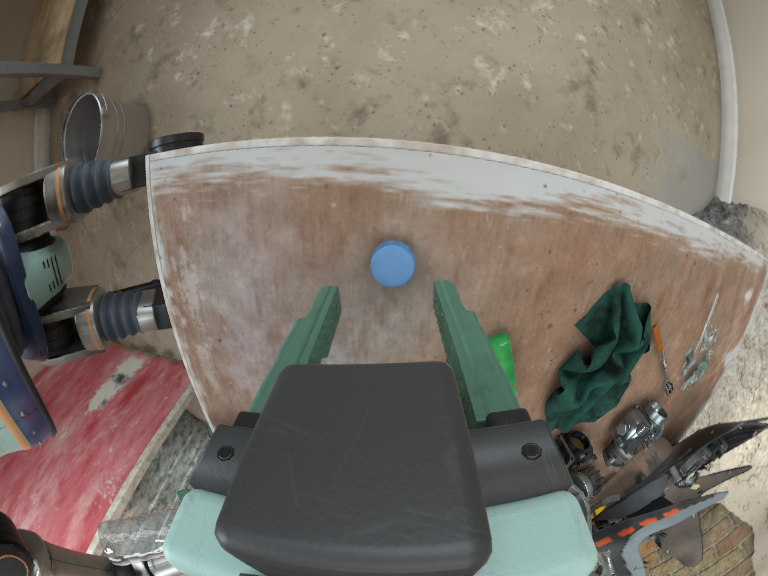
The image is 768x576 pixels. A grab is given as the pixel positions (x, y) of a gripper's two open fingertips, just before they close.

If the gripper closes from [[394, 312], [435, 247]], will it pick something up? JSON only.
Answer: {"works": false, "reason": "slips"}

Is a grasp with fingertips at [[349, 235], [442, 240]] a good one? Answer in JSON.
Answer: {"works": false, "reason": "slips"}

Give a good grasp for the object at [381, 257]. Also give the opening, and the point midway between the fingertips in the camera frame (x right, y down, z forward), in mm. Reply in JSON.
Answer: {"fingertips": [[359, 261], [428, 260]], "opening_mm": 53, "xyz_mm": [7, -21, 225]}

